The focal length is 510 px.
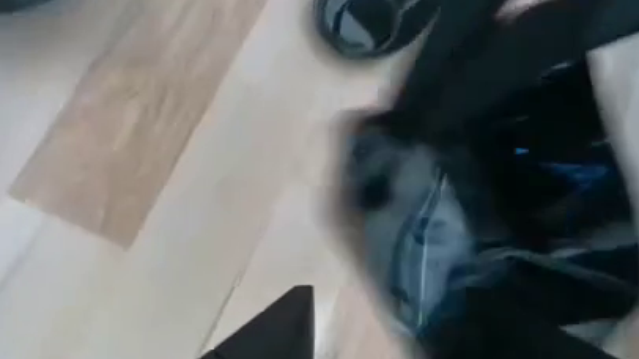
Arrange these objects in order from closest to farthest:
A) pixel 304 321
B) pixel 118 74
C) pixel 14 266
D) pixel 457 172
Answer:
pixel 304 321 < pixel 457 172 < pixel 14 266 < pixel 118 74

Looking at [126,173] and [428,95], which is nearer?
[428,95]

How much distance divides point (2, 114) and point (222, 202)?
8.5 centimetres

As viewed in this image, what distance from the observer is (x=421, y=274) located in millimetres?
106

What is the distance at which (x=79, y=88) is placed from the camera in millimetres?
203

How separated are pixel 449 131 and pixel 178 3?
159 millimetres

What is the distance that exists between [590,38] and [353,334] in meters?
0.168

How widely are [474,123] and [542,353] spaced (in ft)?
0.188

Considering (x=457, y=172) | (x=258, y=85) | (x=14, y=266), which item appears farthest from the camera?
(x=258, y=85)

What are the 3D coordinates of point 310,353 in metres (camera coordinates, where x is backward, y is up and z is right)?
(-0.096, -0.033, -0.002)

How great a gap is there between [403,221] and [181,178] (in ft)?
0.413

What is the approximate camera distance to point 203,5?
0.228 metres

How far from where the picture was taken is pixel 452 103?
0.327 ft

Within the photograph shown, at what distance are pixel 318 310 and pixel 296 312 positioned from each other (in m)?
0.135

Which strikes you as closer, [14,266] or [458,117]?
[458,117]

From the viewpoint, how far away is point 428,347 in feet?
0.340

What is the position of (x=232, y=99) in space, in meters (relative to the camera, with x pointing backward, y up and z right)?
(-0.225, 0.034, -0.037)

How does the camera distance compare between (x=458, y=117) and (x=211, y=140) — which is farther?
(x=211, y=140)

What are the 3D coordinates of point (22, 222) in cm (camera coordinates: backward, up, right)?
(-18.7, -1.6, -10.7)

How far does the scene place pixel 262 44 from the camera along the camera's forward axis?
234 millimetres

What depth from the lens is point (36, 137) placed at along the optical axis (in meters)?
0.194

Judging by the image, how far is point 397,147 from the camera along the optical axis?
109mm

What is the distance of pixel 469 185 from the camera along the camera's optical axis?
0.114 m
